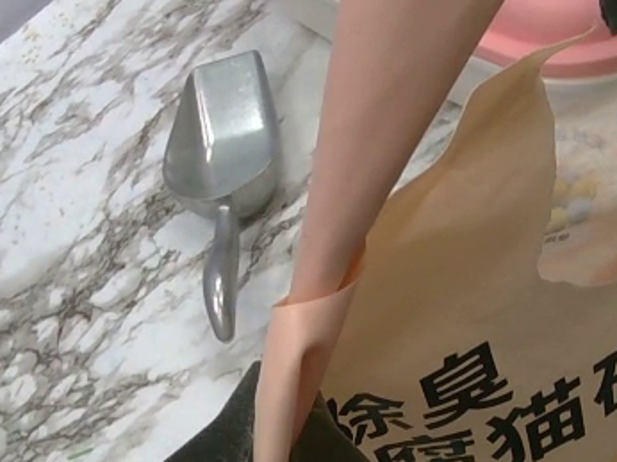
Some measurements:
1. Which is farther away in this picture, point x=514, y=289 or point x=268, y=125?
point x=268, y=125
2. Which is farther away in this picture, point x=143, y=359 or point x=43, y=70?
point x=43, y=70
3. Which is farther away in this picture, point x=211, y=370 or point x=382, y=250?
point x=211, y=370
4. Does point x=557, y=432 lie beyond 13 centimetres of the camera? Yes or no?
yes
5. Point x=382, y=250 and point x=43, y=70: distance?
58.8 centimetres
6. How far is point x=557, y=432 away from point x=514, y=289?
5.5 centimetres
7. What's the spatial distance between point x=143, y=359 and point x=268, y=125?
18.1 centimetres
